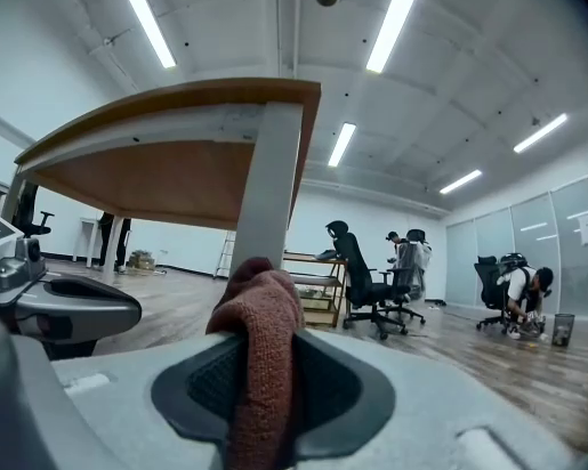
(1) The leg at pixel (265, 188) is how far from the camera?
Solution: 0.18m
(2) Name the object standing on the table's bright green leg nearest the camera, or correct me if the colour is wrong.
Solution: The leg is white or grey, not green.
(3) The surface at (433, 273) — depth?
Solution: 4.32m
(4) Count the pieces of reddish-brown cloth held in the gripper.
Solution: There is one piece of cloth in the gripper.
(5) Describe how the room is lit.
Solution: The room is lit by long, bright white strip lights on the ceiling.
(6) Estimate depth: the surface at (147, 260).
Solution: 2.96m
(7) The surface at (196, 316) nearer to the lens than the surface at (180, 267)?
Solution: Yes
